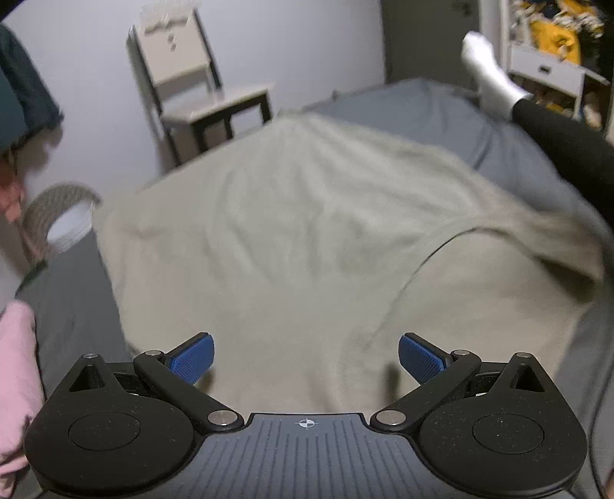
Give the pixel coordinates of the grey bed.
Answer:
(430, 108)

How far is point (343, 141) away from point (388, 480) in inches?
14.98

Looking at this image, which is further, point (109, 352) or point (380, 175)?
point (380, 175)

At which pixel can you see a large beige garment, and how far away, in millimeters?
(292,238), 239 millimeters

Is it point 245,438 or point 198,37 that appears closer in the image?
point 245,438

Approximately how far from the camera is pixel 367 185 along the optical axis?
28.1cm

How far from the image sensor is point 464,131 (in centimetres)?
39.8

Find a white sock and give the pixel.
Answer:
(487,77)

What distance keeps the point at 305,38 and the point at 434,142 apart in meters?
1.77

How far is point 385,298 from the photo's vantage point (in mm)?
190

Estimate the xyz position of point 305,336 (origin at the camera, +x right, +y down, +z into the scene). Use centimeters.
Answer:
(0.0, 4.4, 17.8)

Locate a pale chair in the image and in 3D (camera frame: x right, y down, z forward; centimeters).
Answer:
(200, 92), at (-55.2, -90.3, 122.5)

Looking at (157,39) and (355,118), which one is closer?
(355,118)

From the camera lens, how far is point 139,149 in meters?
1.19

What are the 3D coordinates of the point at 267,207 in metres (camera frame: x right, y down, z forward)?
(-0.037, -0.057, 0.272)

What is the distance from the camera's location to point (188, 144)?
1338 mm

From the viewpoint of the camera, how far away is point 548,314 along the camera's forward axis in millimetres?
161

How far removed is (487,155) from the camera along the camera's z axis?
0.34 metres

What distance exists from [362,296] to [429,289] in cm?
4.9

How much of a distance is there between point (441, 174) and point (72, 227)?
113.1 cm

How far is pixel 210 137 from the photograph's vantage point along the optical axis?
137.3 centimetres
